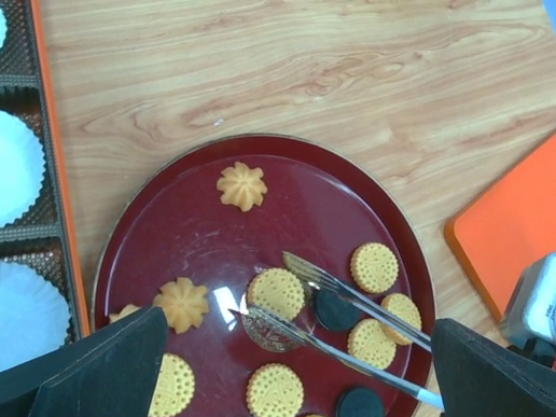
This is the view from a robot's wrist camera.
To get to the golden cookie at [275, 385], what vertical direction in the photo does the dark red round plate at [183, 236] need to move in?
down
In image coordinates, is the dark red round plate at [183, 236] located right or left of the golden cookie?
left
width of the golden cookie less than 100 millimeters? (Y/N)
Y
